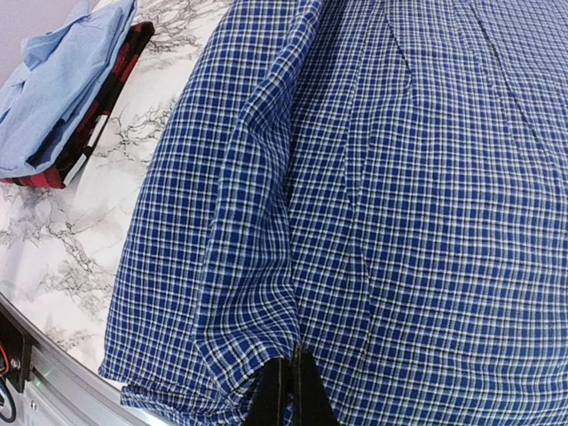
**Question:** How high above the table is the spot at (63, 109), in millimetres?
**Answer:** 49 millimeters.

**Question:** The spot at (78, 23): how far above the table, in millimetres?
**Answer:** 63 millimeters.

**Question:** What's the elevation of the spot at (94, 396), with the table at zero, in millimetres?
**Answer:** 0 millimeters.

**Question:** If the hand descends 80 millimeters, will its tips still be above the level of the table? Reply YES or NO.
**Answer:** NO.

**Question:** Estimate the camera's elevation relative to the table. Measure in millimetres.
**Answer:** 152 millimeters.

